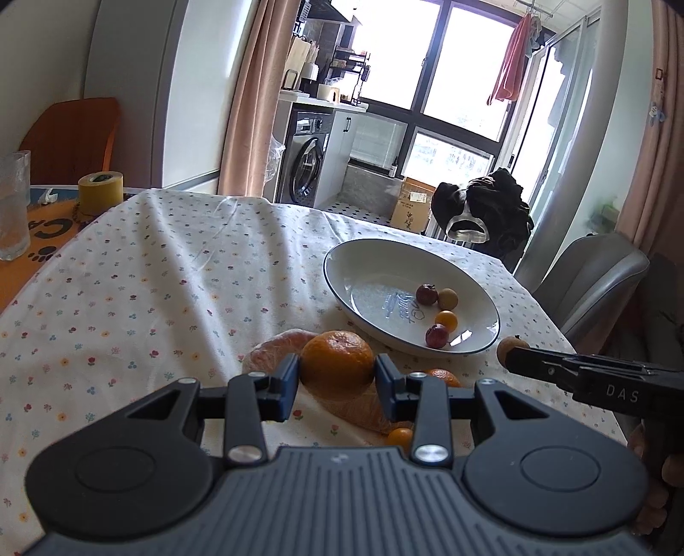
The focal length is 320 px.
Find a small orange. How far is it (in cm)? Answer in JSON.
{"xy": [336, 362], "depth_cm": 12.9}
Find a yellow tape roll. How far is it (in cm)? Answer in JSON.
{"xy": [101, 190], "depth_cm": 36.6}
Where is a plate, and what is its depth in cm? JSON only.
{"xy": [374, 276], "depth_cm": 38.7}
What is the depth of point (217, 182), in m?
1.164
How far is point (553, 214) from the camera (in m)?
1.114
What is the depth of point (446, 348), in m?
0.314
